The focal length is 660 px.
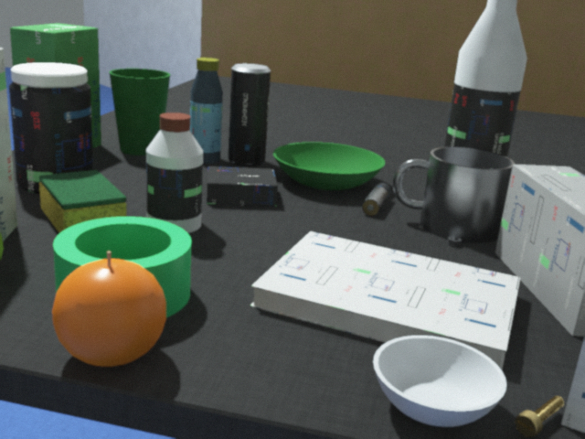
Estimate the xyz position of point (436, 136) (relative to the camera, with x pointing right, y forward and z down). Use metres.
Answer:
(0.256, 1.181, -0.147)

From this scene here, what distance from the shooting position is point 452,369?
0.46m

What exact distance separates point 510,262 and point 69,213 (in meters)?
0.43

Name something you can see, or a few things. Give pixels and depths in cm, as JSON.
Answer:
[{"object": "bowl", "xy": [328, 162], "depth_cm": 92.7}, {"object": "book", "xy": [389, 294], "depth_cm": 54.7}, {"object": "jar", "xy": [50, 122], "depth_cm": 72.5}, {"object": "bolt", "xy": [535, 420], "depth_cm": 41.2}]

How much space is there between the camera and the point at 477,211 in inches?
27.75

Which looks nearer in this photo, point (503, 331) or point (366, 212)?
point (503, 331)

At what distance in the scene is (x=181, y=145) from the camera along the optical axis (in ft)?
2.15

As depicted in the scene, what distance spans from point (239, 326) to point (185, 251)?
0.07m

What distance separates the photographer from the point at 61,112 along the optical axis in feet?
2.38

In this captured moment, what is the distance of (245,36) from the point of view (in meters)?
1.57

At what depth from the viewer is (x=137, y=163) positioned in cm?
89.9

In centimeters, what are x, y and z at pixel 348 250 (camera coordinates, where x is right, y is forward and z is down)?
(5.3, 62.6, 2.9)

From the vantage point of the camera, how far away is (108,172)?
853mm

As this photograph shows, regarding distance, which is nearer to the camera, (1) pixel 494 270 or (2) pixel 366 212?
(1) pixel 494 270

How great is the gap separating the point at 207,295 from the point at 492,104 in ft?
1.33

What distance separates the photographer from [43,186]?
694mm

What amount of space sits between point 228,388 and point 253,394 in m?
0.02

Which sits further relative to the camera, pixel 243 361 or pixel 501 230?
pixel 501 230
